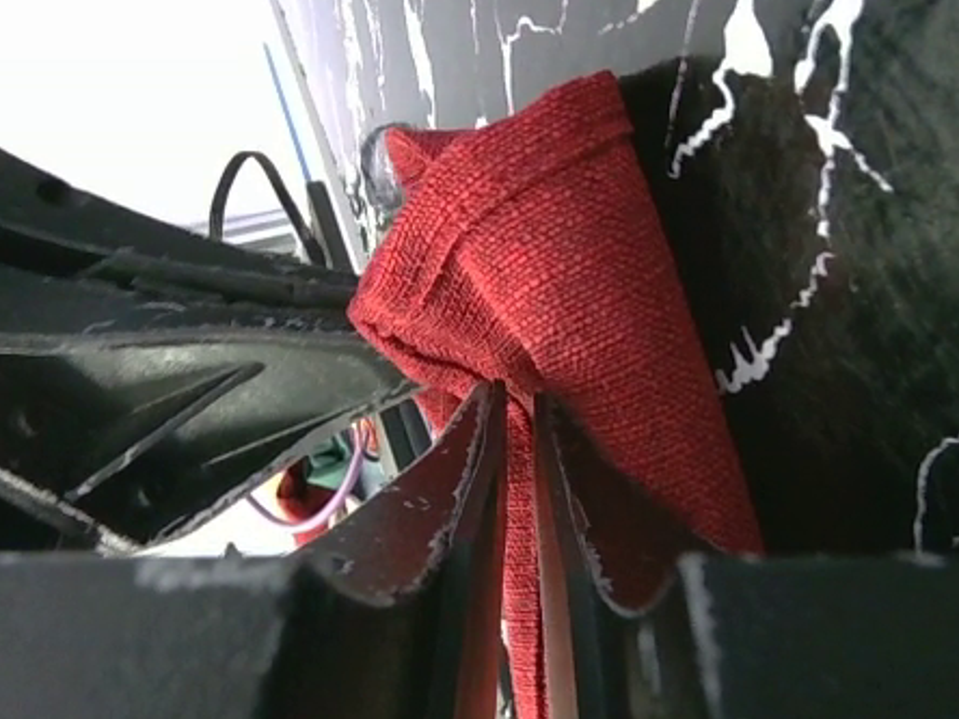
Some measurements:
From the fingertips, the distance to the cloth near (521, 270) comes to 0.047 meters.
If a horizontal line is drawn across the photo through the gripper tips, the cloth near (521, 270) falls above it.
